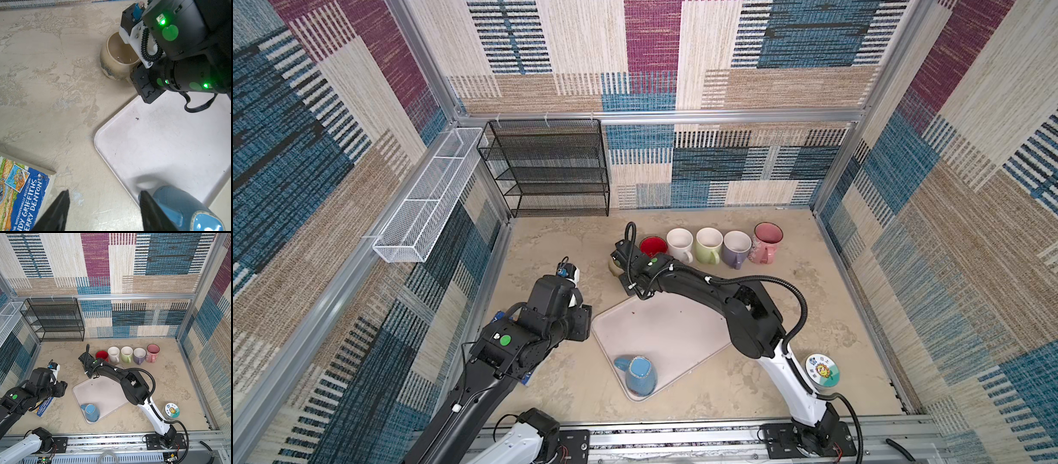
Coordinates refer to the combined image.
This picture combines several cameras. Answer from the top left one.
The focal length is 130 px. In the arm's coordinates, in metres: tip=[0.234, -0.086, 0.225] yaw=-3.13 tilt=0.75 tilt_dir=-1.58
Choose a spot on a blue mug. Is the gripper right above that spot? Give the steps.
Blue mug: pixel (185, 210)
Going straight down, the gripper lands at: (101, 162)
Gap right in the image ≈ 0.129 m
Gap up in the image ≈ -0.058 m
Image right, in the arm's axes = (cos(yaw), sin(yaw)) = (cos(-3.13), sin(-3.13)) = (-1.000, -0.012)
Image up, in the arm's axes = (-sin(yaw), cos(yaw)) = (0.012, -1.000)
Move = gap right * image right + gap up * image up = 0.129 * (-1.000, -0.012) + (-0.058) * (0.012, -1.000) = (-0.130, 0.056) m
New position = tip + move = (0.234, -0.086) + (-0.130, 0.056) = (0.104, -0.030) m
Length of the move = sqrt((-0.130)^2 + 0.056^2) = 0.142 m
Lined up (within 0.02 m)? 0.142 >= 0.02, so no
